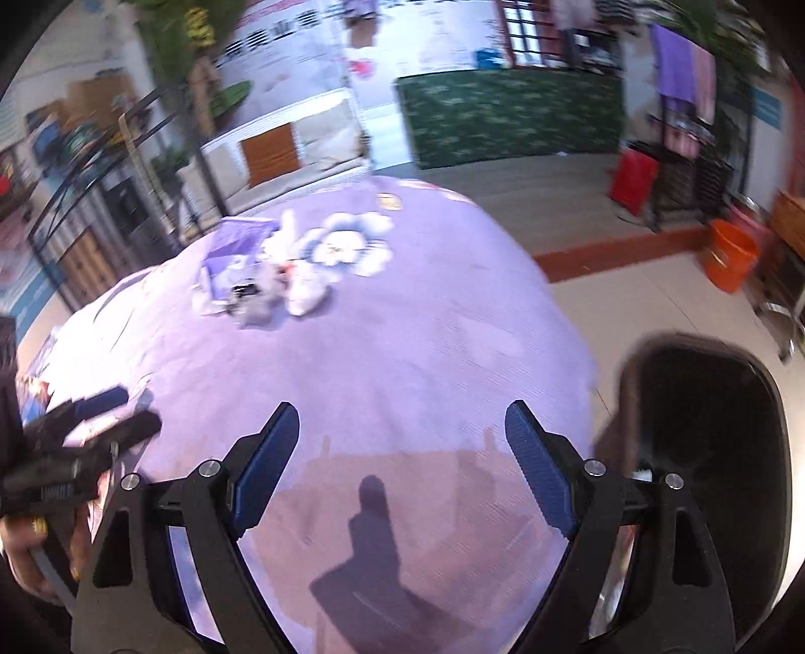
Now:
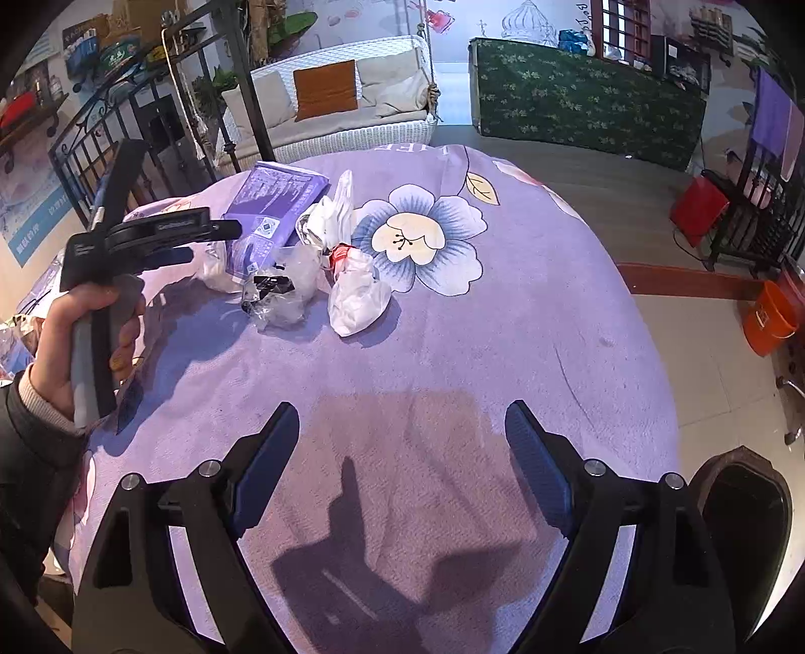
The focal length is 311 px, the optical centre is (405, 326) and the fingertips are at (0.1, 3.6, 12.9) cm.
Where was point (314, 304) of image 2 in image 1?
[277, 305]
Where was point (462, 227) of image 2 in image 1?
[376, 231]
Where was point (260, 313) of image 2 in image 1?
[239, 313]
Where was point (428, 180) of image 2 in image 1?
[349, 206]
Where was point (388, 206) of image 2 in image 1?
[323, 230]
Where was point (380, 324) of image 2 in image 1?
[324, 303]
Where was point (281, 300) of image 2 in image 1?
[253, 299]
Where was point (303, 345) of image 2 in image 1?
[273, 332]
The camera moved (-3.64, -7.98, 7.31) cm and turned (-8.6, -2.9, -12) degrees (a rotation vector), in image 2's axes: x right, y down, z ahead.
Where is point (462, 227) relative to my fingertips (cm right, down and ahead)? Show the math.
In image 1: (376, 231)
Lens distortion: small
With the camera's turn undone = (376, 231) rotated by (8.6, 2.9, 12) degrees = (417, 175)
Shift in y = 175 - 227 = -52 px
Pixels from centre = 175 - 326 = -151 px
Depth = (focal length · move down - pixels from centre · move ahead) / shift = (311 · (-7.98) - (-151) · 7.31) / (-52) = (-2481.78 - (-1103.81)) / (-52) = -1377.97 / (-52) = 26.5 cm
Right of the camera ≈ 5.1 cm
Down from the camera ≈ -8.9 cm
From the fingertips = (right, down, depth) - fingertips = (5.1, -8.9, 26.5) - (0.1, 3.6, 12.9) = (5.0, -12.5, 13.6) cm
If I closed now, would that point be between the fingertips? no
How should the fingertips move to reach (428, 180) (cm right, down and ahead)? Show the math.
In image 1: (349, 206)
Lens distortion: small
With the camera's turn undone = (349, 206) rotated by (8.6, 2.9, 12) degrees = (394, 142)
Shift in y = 142 - 180 = -38 px
Pixels from centre = 142 - 326 = -184 px
Depth = (focal length · move down - pixels from centre · move ahead) / shift = (311 · (-7.98) - (-184) · 7.31) / (-38) = (-2481.78 - (-1345.04)) / (-38) = -1136.74 / (-38) = 29.9 cm
Right of the camera ≈ 2.5 cm
Down from the camera ≈ -15.3 cm
From the fingertips = (right, down, depth) - fingertips = (2.5, -15.3, 29.9) - (0.1, 3.6, 12.9) = (2.4, -18.9, 17.0) cm
If I closed now, would that point be between the fingertips? no
